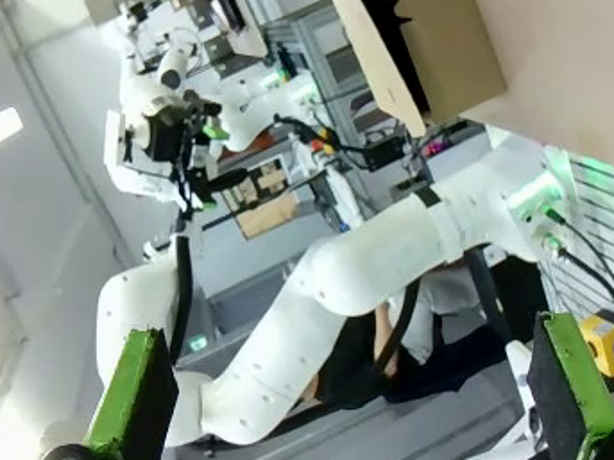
[request] What's the distance to the surface at (x=76, y=201) from the camera position (m)? A rough figure will do. Answer in JSON.
[reply] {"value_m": 5.3}
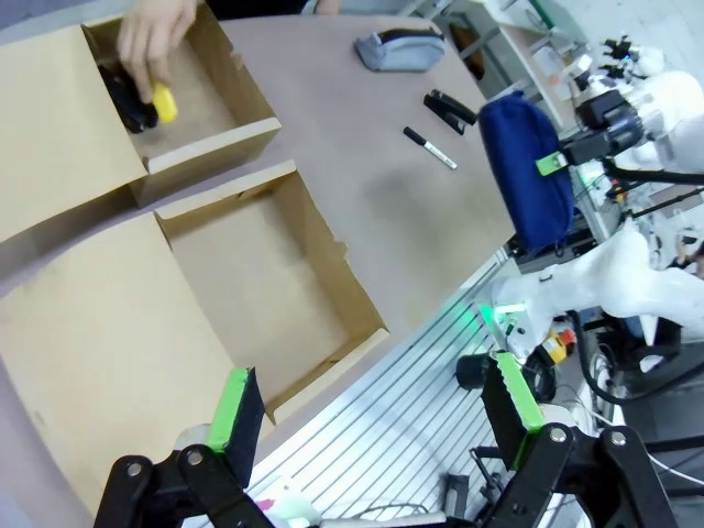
[request] What's the distance to the black stapler located at (x=127, y=98) from the camera position (m)? A rough figure will do. Answer in JSON.
[reply] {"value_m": 0.4}
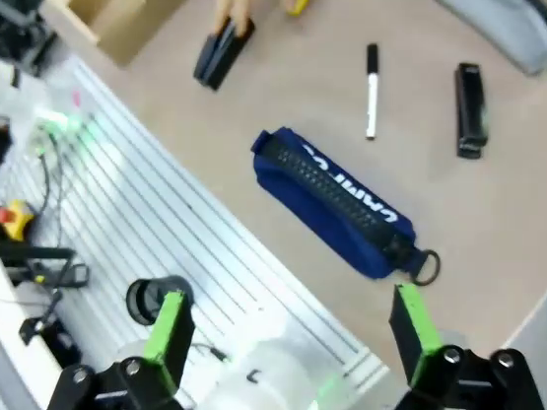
[request] What's the distance to the navy pouch located at (x=334, y=199) from the camera position (m)? A rough figure will do. Answer in JSON.
[reply] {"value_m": 0.4}
